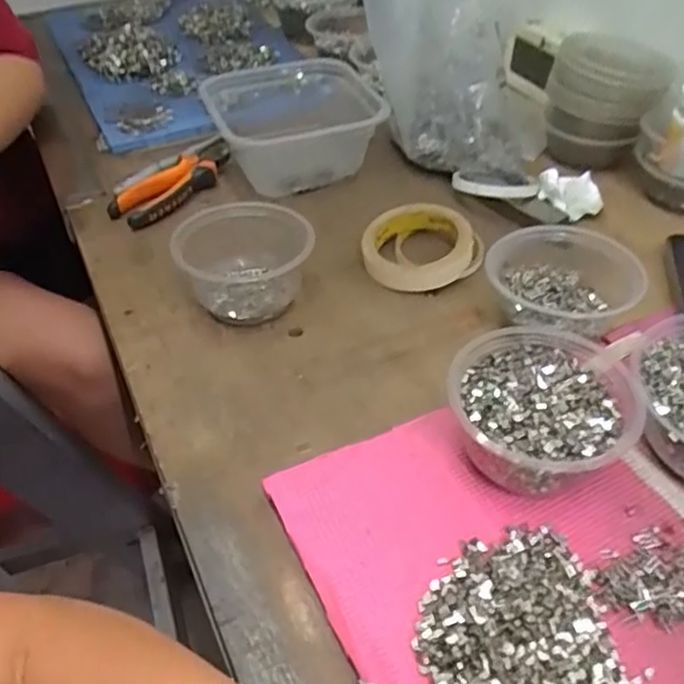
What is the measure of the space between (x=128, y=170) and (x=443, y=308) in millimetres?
395

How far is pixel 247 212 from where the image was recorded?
1.909 ft

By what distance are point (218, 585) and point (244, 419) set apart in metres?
0.125

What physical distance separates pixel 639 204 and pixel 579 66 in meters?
0.155

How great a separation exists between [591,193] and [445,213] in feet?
0.514

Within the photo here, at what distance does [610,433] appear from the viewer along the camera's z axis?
40.9cm

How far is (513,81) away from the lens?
849mm

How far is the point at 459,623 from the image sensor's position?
0.365 metres

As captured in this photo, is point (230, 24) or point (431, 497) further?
point (230, 24)

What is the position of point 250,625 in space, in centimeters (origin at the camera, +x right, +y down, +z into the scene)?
(-5.3, 16.3, 38.8)

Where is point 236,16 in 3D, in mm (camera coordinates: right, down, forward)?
(-157, -485, 1008)

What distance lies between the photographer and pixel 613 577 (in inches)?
15.29

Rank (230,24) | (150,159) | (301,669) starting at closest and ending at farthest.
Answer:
(301,669) → (150,159) → (230,24)

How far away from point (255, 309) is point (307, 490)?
180 mm

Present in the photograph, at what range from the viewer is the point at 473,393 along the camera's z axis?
0.427 metres

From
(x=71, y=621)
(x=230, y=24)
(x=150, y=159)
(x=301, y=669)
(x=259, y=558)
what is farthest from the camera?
(x=230, y=24)

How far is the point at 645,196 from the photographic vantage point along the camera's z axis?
2.297 ft

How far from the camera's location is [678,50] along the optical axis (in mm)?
713

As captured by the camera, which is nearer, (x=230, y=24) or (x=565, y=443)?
(x=565, y=443)

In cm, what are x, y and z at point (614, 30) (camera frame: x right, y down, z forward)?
(28.6, -32.7, 70.9)

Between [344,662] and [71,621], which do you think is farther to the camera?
[344,662]

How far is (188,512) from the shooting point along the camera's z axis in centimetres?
44.7

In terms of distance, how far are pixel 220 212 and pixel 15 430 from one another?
381 millimetres
